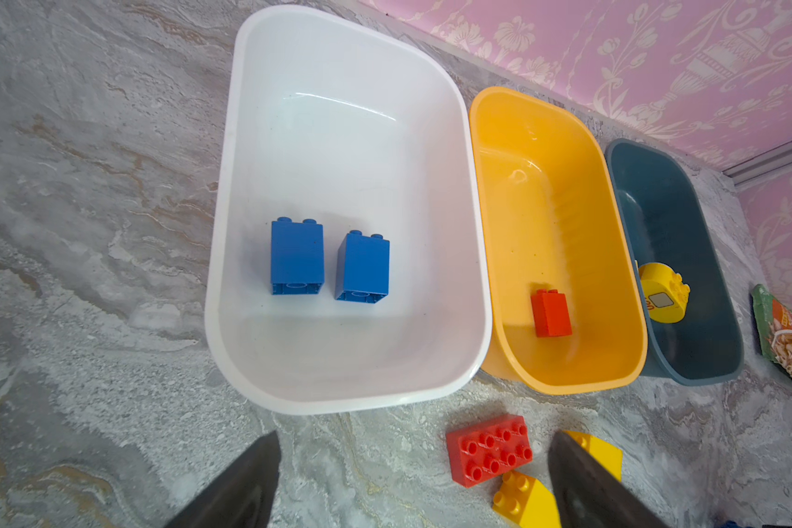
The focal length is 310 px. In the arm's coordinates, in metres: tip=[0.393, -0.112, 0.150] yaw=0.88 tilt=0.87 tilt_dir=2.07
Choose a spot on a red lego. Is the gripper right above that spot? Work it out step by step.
Red lego: at (550, 312)
Spot straight below the gripper: (328, 414)
Offset right in the image: about 0.196 m
Offset up in the image: about 0.078 m
Image right, in the arm's axes = (cos(yaw), sin(yaw)) = (cos(0.88), sin(0.88)) = (0.637, 0.771)
Image up, in the arm's axes = (-sin(yaw), cos(yaw)) = (-0.771, 0.637)
Move = offset right * image right + offset up * image up = 0.196 * (0.637, 0.771) + 0.078 * (-0.771, 0.637) = (0.065, 0.201) m
Goal = tip + move = (0.393, -0.112) + (0.065, 0.201) = (0.458, 0.089) m
Length of the move = sqrt(0.065^2 + 0.201^2) = 0.211 m
Lined up (within 0.02 m)? 0.211 >= 0.02, so no
